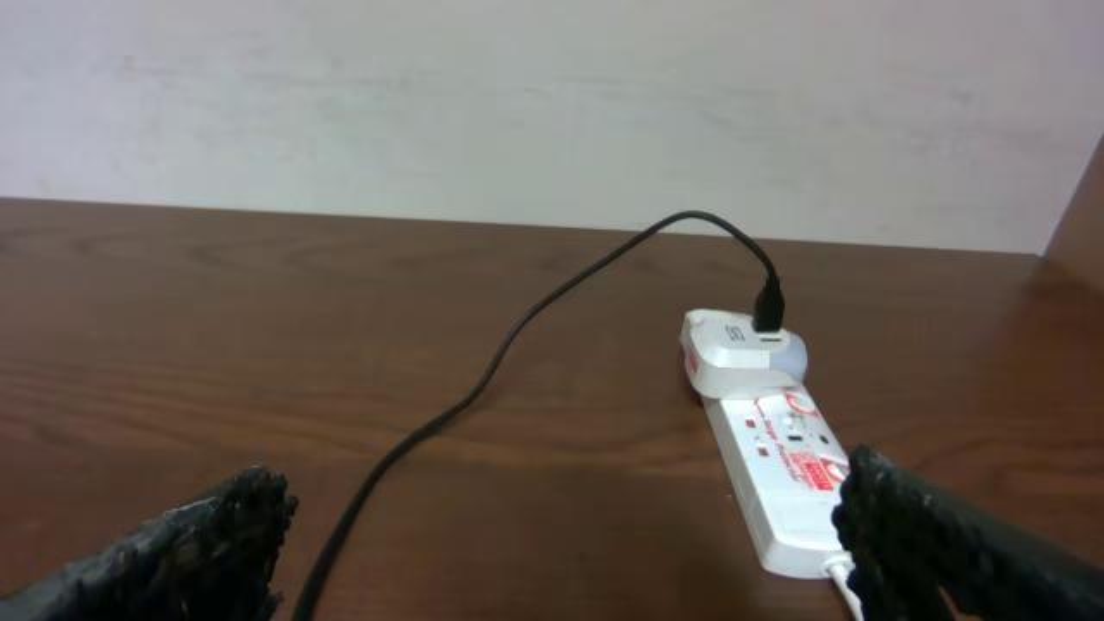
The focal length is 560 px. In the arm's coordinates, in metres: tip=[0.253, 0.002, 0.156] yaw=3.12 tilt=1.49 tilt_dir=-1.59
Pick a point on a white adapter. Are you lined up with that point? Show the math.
White adapter: at (742, 352)
Spot straight below the gripper: below the picture
Error right in the picture ≈ 0.117 m
Error up in the picture ≈ 0.211 m
Picture right, in the arm's axes = (cos(yaw), sin(yaw)) = (cos(3.12), sin(3.12)) = (-1.000, 0.022)
Picture up, in the arm's axes = (-sin(yaw), cos(yaw)) = (-0.022, -1.000)
Move = error right × picture right + error up × picture up = 0.117 × (-1.000, 0.022) + 0.211 × (-0.022, -1.000) = (-0.122, -0.208) m
Target = tip + move = (0.253, 0.002) + (-0.122, -0.208) = (0.131, -0.206) m
Distance to move = √((-0.122)² + (-0.208)²) = 0.241 m
Lined up (within 0.02 m)? 0.241 ≥ 0.02, so no
